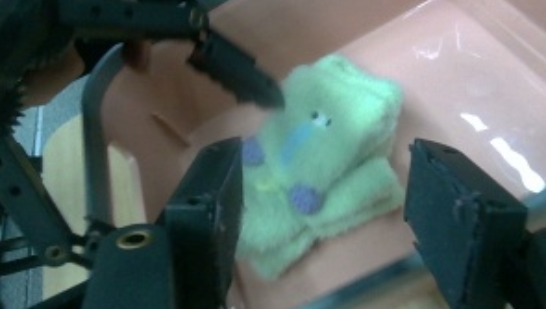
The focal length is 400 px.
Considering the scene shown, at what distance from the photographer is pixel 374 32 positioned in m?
0.285

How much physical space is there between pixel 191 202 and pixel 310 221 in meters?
0.132

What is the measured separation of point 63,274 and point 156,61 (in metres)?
0.163

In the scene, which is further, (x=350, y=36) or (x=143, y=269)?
(x=350, y=36)

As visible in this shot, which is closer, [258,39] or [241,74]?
[241,74]

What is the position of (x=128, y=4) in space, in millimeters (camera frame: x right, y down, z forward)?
(-50, -53, 142)

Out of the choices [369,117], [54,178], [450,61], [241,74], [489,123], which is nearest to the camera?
[241,74]

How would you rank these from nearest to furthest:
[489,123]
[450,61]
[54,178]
1. [489,123]
2. [450,61]
3. [54,178]

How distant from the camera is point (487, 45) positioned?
24.5 centimetres

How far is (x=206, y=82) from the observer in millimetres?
277

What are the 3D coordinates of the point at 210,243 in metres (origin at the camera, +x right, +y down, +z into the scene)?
(-0.011, 0.016, 0.073)

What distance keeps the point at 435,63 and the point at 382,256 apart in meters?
0.129

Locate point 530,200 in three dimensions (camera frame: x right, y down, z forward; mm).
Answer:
(75, 14, 114)

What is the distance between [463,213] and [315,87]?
14.8cm

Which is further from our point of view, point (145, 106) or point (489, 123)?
point (145, 106)

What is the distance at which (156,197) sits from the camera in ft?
0.804

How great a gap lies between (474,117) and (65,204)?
303mm

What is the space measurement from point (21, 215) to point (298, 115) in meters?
0.132

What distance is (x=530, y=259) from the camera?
6.7 centimetres

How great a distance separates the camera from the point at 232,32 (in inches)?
10.15

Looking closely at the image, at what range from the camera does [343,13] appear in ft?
0.884

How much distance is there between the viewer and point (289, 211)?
20.1cm

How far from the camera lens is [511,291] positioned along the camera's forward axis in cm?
7.1
